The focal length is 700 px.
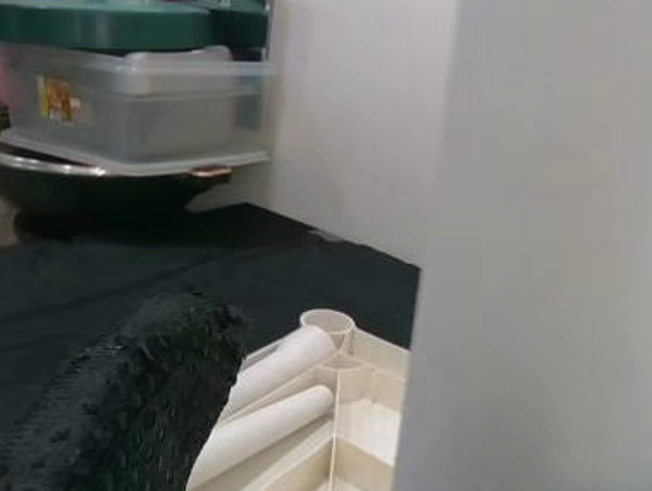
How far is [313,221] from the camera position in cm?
92.9

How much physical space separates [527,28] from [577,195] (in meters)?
0.016

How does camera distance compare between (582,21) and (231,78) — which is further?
(231,78)

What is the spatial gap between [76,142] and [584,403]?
2.784 ft

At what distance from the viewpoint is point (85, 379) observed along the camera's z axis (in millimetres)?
71

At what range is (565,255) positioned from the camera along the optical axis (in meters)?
0.065

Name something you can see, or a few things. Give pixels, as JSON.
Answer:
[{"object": "green lid", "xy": [105, 23]}]

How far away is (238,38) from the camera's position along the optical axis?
35.65 inches

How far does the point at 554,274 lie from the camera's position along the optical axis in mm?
65

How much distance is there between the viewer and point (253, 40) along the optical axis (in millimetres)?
894

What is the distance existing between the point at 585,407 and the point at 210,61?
82.8 centimetres

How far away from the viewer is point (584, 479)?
67 mm

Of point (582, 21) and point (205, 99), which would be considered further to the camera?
point (205, 99)

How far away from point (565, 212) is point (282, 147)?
2.872 feet

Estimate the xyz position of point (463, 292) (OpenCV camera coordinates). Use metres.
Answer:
(0.014, 0.005, 0.070)

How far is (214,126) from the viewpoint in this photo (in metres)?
0.872

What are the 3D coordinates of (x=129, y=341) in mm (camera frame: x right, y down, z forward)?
(-22, 11, 79)
